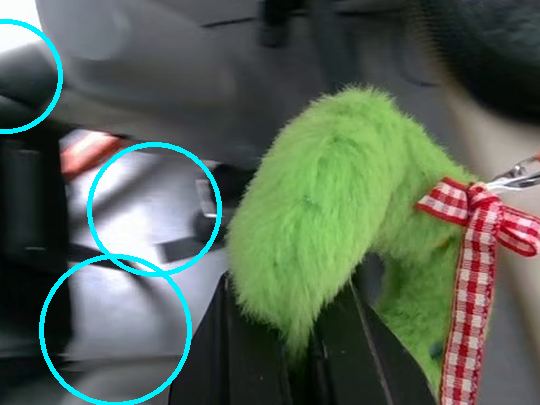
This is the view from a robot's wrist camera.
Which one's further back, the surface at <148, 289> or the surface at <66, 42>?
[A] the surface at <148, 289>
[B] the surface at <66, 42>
A
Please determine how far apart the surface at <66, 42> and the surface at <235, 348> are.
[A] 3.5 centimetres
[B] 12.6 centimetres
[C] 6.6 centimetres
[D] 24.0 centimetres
D
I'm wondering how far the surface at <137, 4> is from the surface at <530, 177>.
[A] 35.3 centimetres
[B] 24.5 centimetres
B
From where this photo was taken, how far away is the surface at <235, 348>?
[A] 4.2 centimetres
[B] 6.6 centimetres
B
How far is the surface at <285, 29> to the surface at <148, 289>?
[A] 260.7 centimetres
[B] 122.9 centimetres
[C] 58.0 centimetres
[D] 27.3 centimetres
C
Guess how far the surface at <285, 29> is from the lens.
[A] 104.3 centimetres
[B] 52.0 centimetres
A
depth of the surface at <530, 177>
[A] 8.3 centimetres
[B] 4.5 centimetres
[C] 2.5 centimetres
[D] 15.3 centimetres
D
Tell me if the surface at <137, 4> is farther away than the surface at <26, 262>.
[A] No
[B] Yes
B
